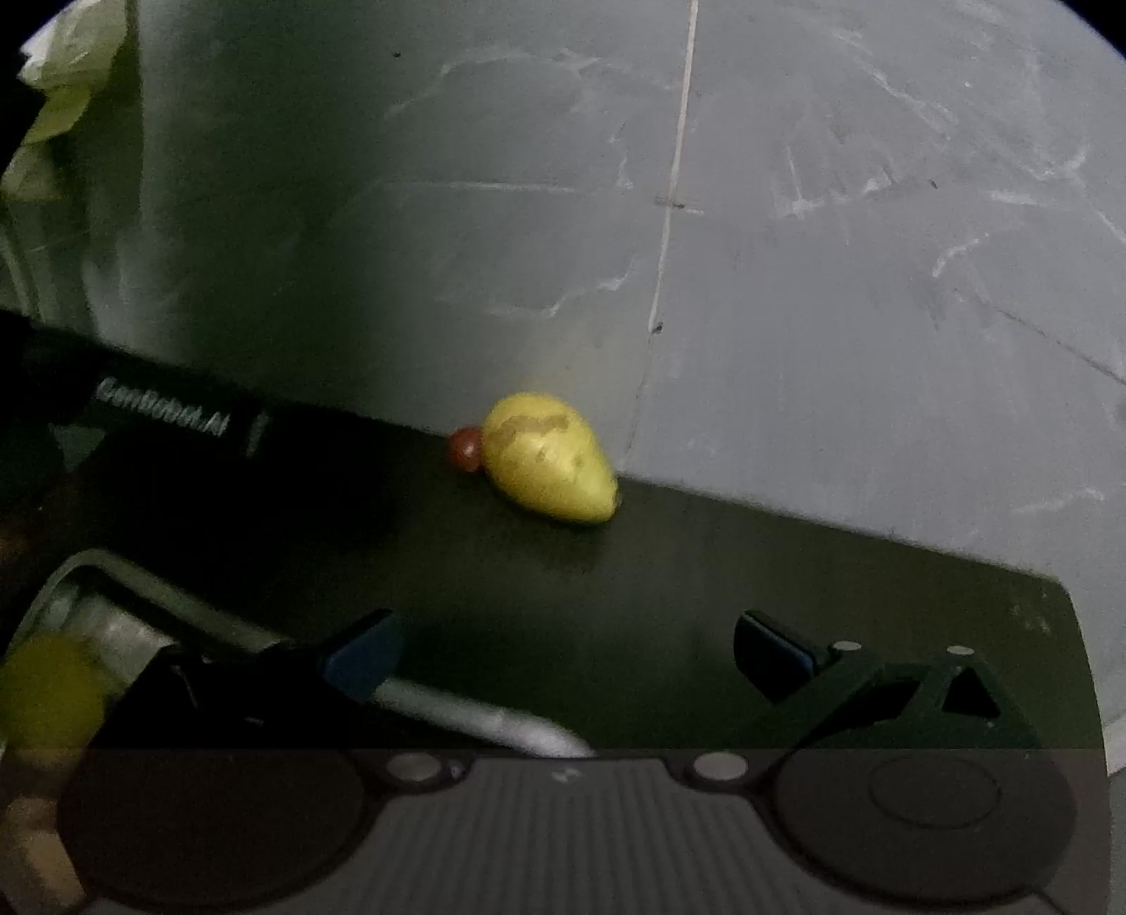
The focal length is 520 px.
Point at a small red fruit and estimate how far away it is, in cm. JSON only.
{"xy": [465, 449], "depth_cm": 25.0}
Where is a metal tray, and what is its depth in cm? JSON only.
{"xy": [155, 613], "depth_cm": 17.7}
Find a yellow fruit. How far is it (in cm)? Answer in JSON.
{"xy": [553, 469], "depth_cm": 21.1}
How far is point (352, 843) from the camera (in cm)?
3.8
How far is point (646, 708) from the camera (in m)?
0.184
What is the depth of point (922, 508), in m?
0.235
